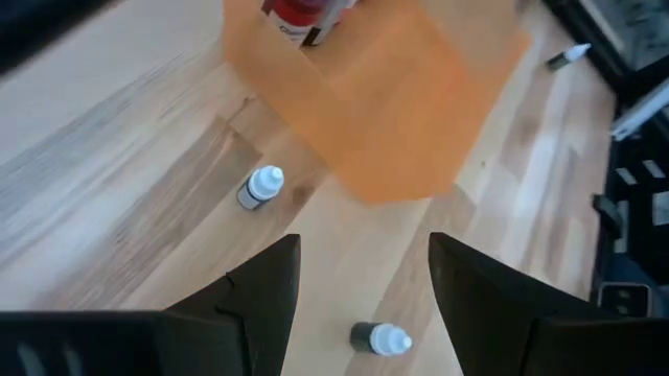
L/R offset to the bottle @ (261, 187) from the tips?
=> Approximately 5.2 cm left.
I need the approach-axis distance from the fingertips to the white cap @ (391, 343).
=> 5.8 cm along the approach axis.
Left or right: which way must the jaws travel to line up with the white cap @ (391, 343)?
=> Right, as far as I can tell.
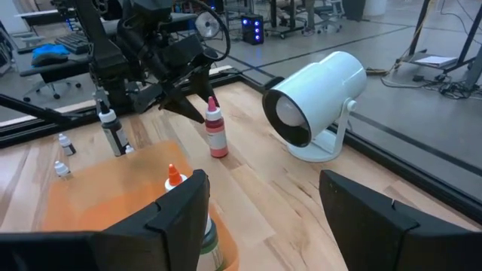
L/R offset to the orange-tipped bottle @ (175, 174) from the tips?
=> Approximately 7.7 cm left.
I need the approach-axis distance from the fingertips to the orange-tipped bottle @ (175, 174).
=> 11.6 cm along the approach axis.
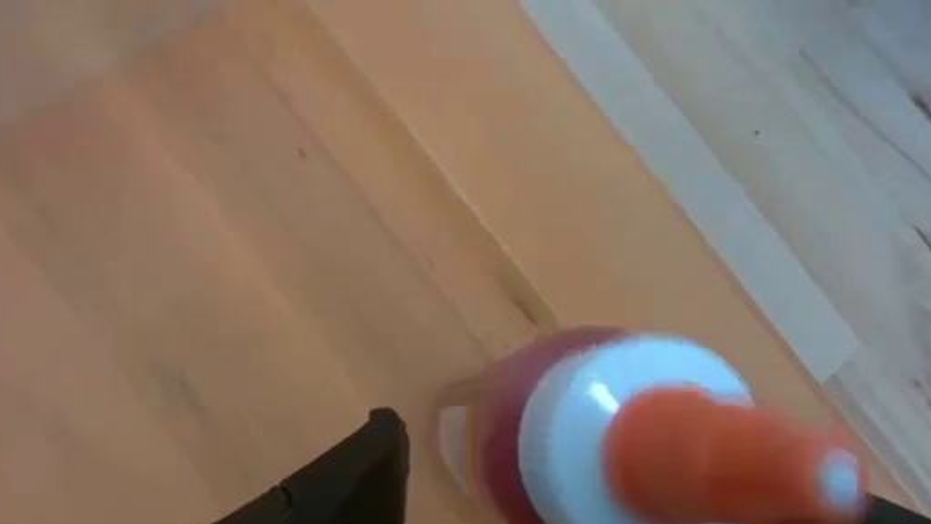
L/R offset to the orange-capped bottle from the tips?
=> Approximately 0.4 cm right.
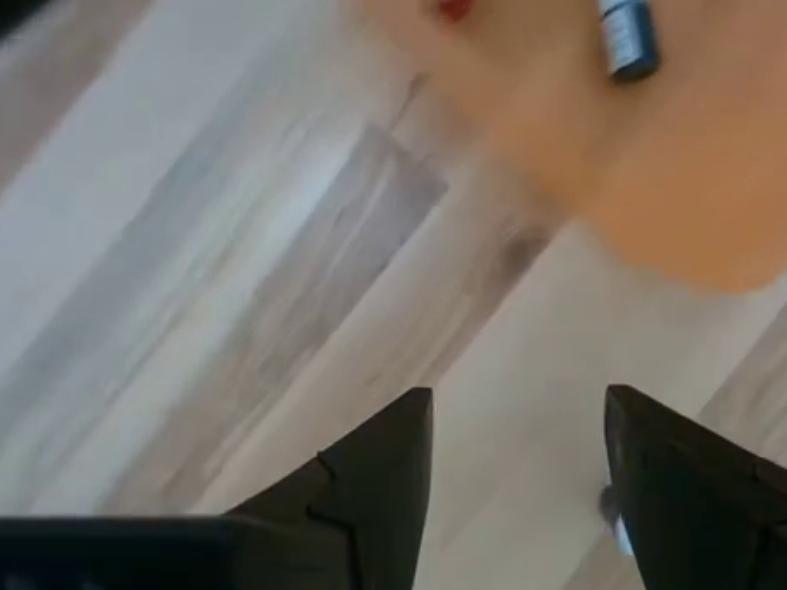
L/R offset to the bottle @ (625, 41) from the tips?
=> Approximately 4.4 cm right.
